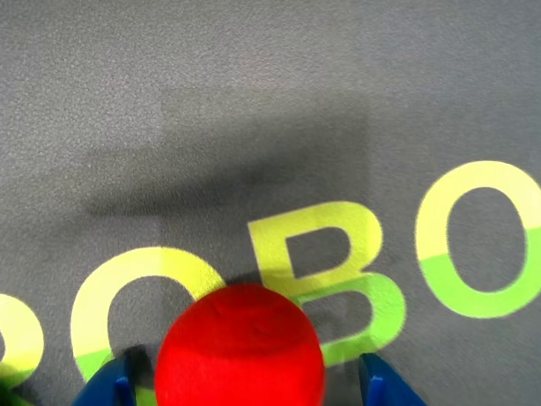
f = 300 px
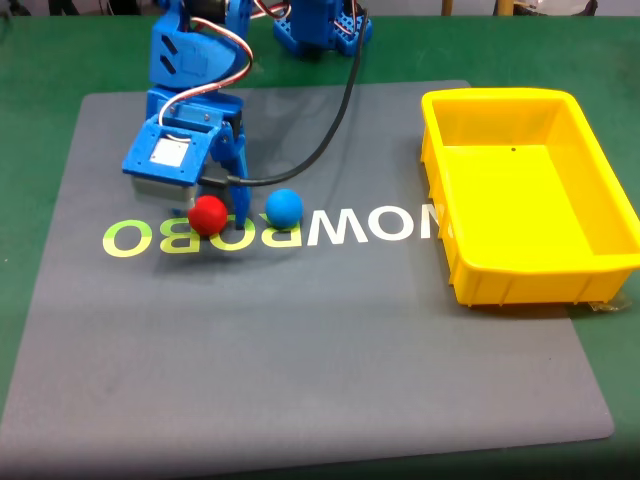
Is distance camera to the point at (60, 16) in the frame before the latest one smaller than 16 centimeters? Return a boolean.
true
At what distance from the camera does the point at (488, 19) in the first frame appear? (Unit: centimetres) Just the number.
9
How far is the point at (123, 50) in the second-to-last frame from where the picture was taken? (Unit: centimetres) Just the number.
8
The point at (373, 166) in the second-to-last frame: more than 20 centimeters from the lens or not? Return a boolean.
false
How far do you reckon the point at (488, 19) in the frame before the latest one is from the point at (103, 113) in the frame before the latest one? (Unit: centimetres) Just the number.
11
